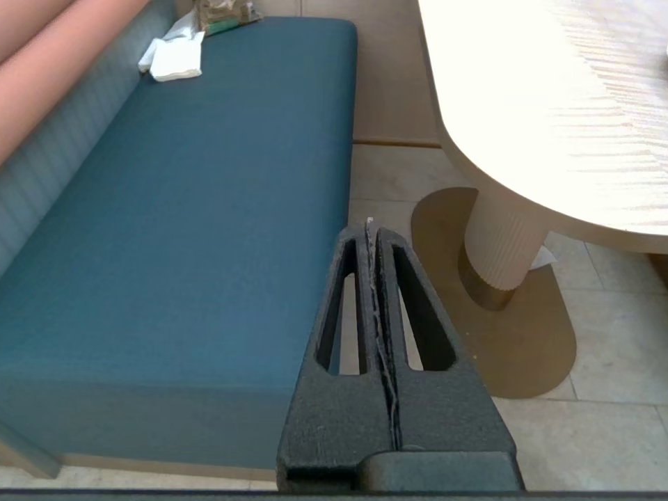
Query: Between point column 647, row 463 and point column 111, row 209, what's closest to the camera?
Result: Point column 111, row 209
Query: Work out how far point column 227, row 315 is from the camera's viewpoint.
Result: Approx. 60.6 cm
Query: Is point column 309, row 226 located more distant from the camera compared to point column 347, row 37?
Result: No
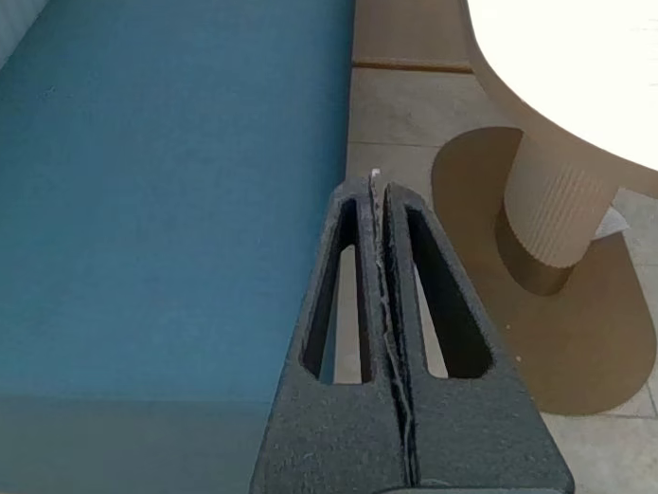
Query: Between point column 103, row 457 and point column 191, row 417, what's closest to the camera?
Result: Point column 191, row 417
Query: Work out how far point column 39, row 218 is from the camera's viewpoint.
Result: Approx. 67.4 cm
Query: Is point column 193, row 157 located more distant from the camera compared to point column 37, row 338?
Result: Yes
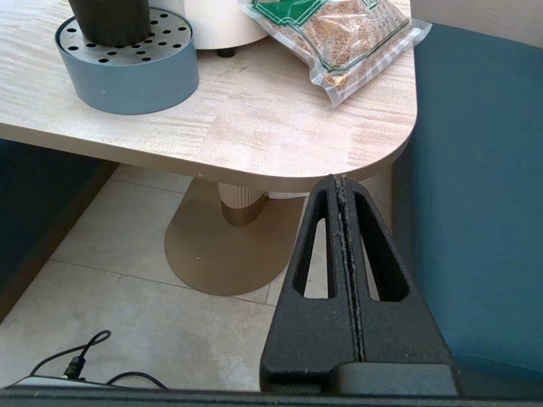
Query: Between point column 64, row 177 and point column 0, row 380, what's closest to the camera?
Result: Point column 0, row 380
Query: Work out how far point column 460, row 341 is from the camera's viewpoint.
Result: Approx. 50.6 cm
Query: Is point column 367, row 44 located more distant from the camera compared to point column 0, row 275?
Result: No
